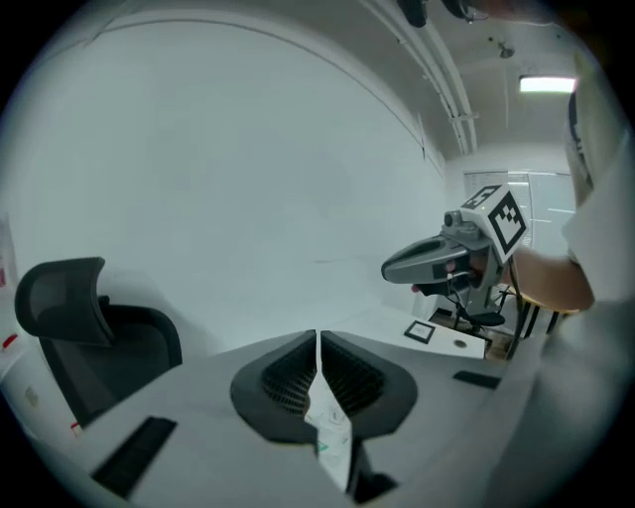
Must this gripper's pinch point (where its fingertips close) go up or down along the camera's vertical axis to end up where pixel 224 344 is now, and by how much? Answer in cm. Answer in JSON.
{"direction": "down", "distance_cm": 24.5}

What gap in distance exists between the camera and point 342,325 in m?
0.666

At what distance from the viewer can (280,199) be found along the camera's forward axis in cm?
46.9

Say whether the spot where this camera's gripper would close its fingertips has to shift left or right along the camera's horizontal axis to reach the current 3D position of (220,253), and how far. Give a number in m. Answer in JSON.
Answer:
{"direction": "left", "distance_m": 0.286}

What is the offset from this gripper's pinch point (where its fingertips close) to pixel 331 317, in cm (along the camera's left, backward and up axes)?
(-5.8, -54.3, -23.2)

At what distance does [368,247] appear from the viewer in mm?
748

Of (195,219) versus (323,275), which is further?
(323,275)

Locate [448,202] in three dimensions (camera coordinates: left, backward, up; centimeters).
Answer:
(-214.0, -190.0, 84.7)

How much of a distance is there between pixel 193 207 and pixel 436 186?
2.192 metres

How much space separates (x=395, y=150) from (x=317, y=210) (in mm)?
834

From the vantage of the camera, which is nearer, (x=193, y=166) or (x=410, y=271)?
(x=410, y=271)

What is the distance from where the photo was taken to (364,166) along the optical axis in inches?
26.76

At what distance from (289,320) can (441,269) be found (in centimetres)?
52.1

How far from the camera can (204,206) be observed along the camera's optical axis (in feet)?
1.137

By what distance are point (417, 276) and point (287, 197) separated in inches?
17.69

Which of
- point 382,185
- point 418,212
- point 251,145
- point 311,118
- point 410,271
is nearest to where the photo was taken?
point 410,271

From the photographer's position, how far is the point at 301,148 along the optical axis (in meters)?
0.482

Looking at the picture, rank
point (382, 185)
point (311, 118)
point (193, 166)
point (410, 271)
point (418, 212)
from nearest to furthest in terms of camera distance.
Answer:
point (410, 271) → point (193, 166) → point (311, 118) → point (382, 185) → point (418, 212)

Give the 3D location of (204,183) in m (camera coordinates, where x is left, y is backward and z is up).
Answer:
(0.313, -0.335, 0.200)

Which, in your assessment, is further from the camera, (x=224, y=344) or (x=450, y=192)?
(x=450, y=192)

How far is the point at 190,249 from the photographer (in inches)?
13.27

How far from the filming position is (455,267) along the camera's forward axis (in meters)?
0.135

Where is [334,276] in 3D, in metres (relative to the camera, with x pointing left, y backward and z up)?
(-0.075, -0.637, -0.093)

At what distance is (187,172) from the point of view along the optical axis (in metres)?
0.301

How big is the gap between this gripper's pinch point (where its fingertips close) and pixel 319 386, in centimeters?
39.0

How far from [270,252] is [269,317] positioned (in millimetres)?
227

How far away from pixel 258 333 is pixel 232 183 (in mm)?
498
